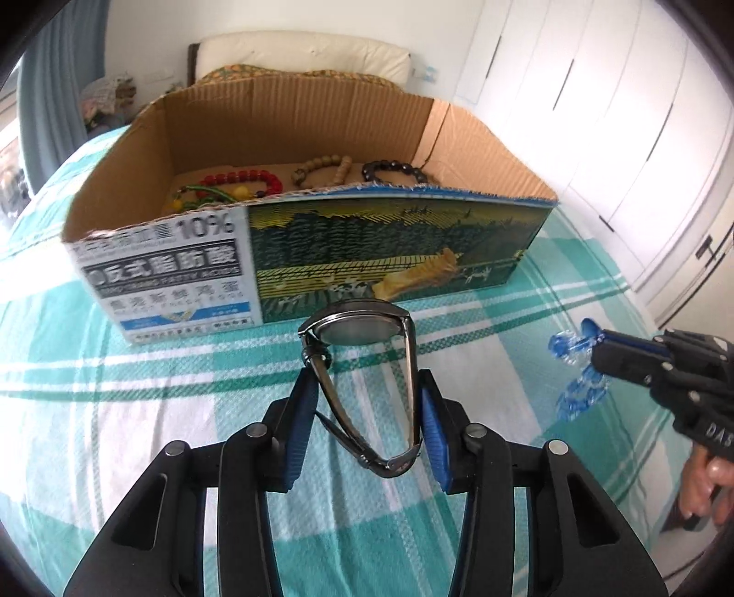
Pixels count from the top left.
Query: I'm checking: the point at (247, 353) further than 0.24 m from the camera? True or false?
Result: False.
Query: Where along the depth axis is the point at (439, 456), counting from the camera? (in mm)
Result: 72 mm.
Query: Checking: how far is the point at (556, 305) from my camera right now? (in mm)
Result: 212 mm.
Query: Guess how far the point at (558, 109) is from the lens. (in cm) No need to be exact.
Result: 127 cm.
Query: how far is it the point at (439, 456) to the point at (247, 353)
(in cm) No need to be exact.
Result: 11 cm.
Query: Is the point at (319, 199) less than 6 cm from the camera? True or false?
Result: False.
